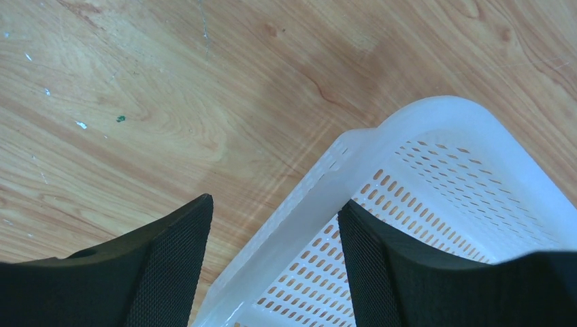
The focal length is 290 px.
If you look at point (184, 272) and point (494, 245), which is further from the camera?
point (494, 245)

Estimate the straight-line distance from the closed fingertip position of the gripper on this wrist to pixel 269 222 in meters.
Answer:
0.103

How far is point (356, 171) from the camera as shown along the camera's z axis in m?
0.125

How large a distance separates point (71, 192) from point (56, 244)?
0.158 ft

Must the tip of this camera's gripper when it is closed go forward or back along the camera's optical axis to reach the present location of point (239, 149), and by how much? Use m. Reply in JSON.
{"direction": "forward", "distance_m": 0.071}

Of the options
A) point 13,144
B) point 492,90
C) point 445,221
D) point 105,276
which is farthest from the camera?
point 445,221

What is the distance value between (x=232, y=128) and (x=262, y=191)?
57mm

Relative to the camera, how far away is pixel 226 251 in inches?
9.93

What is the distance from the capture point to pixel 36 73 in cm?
17.8

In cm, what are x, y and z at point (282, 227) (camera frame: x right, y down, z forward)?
(-0.2, 2.9, 13.2)

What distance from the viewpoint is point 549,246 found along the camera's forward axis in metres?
0.193

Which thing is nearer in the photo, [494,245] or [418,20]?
[418,20]

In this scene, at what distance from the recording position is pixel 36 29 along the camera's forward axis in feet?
0.557

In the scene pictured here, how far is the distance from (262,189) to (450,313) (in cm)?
18.9

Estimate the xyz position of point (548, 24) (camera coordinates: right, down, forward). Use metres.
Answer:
(0.205, -0.107, 0.227)

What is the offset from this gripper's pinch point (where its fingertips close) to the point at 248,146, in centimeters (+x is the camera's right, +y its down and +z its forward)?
(-2.3, -3.1, 7.1)

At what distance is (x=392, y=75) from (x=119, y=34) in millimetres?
188

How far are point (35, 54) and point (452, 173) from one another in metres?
0.269

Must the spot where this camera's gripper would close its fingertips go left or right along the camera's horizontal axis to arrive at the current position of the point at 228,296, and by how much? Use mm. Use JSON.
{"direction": "left", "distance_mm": 22}

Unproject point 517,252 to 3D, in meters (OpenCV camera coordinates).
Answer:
(0.204, 0.080, 0.256)

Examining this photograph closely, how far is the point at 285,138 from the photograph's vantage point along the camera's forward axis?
0.223 metres

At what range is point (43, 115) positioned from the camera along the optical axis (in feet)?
0.614

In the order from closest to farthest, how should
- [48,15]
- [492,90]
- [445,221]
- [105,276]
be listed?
[105,276]
[48,15]
[492,90]
[445,221]

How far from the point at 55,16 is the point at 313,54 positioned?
158 millimetres

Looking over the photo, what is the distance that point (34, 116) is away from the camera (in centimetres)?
18.7

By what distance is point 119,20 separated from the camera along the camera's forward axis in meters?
0.175
